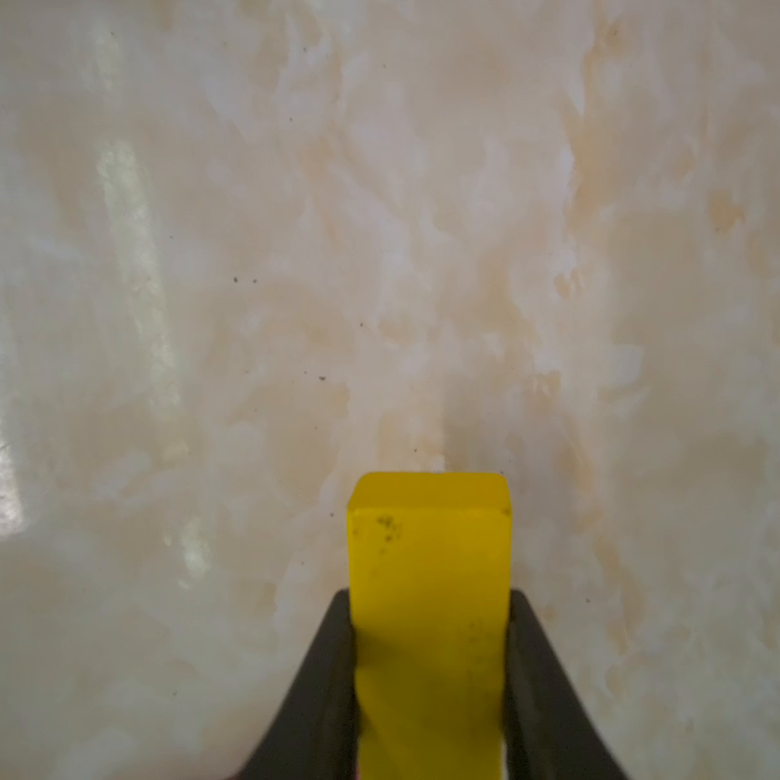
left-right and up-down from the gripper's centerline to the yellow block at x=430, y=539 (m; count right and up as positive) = [0.00, 0.03]
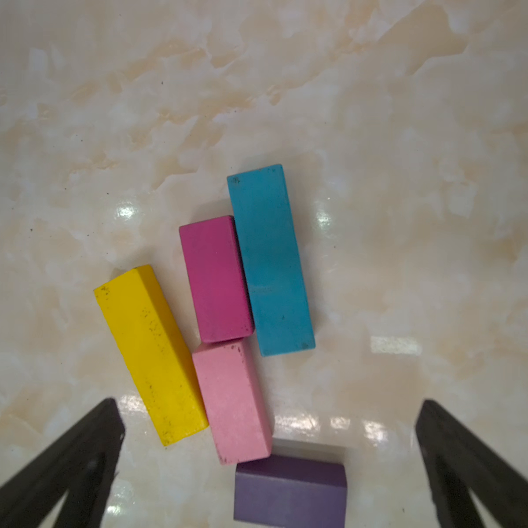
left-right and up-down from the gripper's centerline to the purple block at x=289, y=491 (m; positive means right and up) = [0.01, -0.09]
